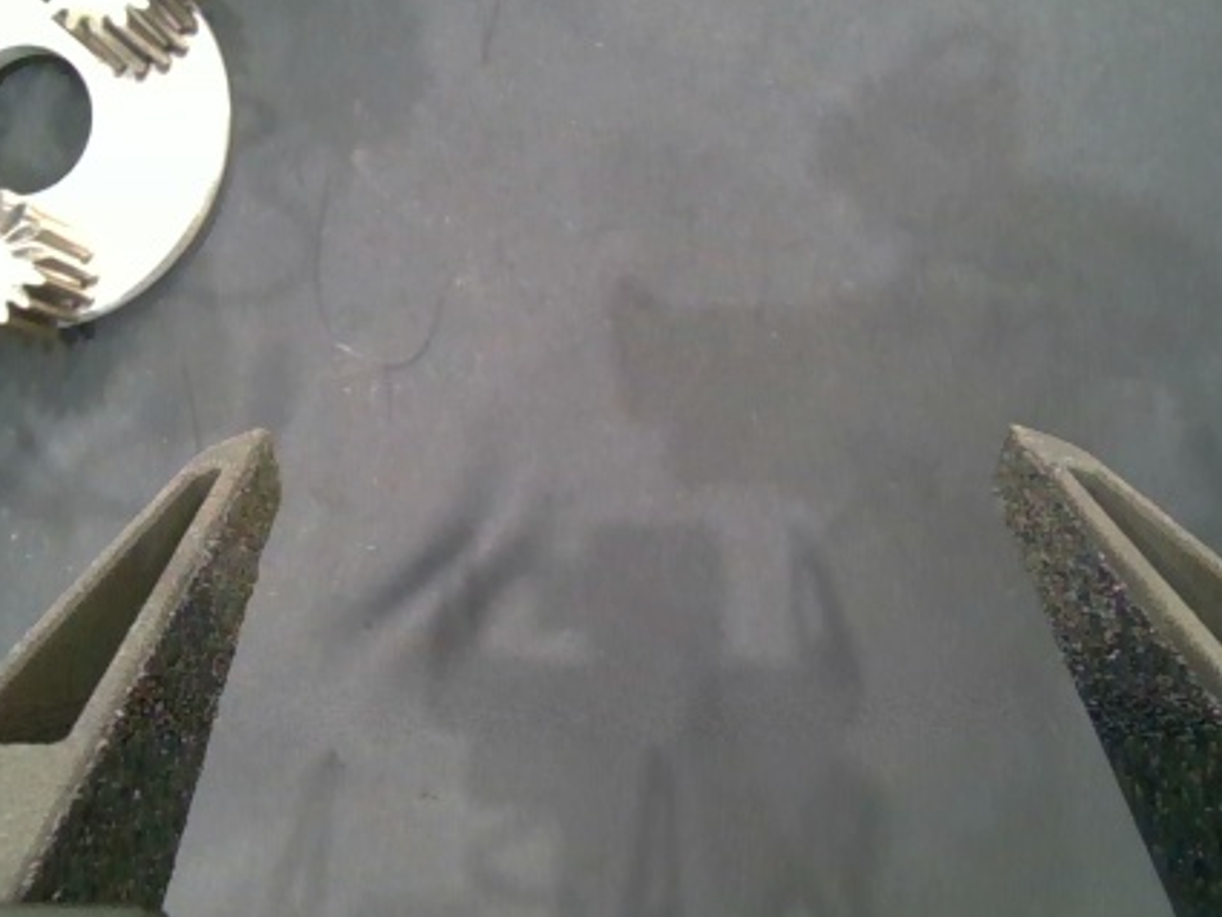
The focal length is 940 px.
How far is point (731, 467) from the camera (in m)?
0.291
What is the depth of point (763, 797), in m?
0.286
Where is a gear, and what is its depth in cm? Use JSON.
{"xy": [10, 280], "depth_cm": 30.1}
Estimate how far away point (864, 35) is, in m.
0.291
